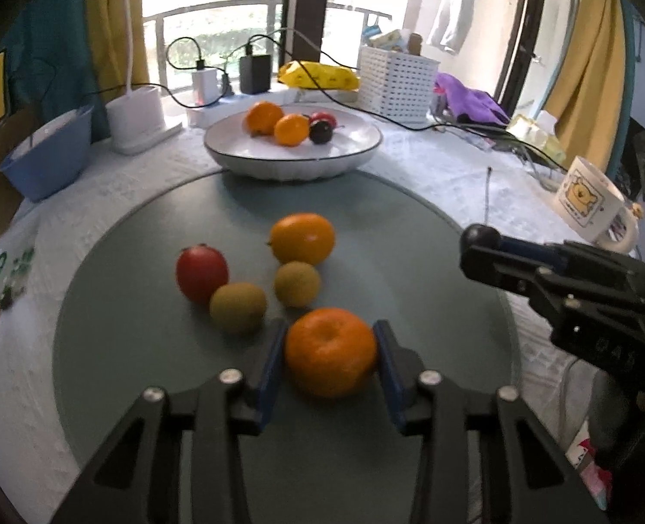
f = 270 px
### Tell me the distance between the camera and the surface at 288,396.
approx. 10.9cm

### Depth reading at the surface at 175,114?
approx. 36.7cm

### The surface at 445,148 or the surface at 378,138: which one is nearer the camera?
the surface at 378,138

